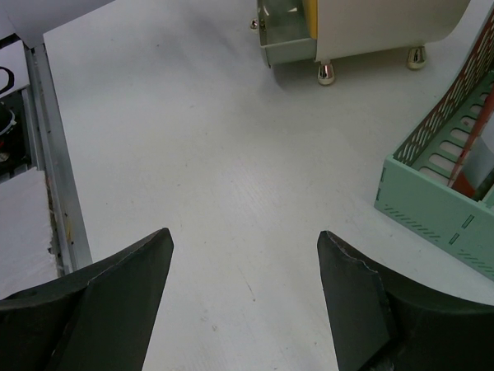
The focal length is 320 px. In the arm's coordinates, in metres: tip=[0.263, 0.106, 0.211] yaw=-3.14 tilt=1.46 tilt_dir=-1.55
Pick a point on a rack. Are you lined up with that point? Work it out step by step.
Rack: pixel (455, 206)
Going straight down, the gripper lands at: (283, 326)
Gap right in the picture: about 0.153 m
Gap up in the picture: about 0.075 m
Picture right, in the arm's axes = (cos(yaw), sin(yaw)) = (cos(-3.14), sin(-3.14)) = (-1.000, -0.002)
Picture up, in the arm's axes = (-sin(yaw), cos(yaw)) = (0.002, -1.000)
Move = gap right * picture right + gap up * picture up = 0.153 * (-1.000, -0.002) + 0.075 * (0.002, -1.000) = (-0.153, -0.075) m
Goal = tip + move = (0.263, 0.106) + (-0.153, -0.075) = (0.110, 0.031) m
Length of the move = sqrt((-0.153)^2 + (-0.075)^2) = 0.170 m
Lined up (within 0.02 m)? 0.170 >= 0.02, so no
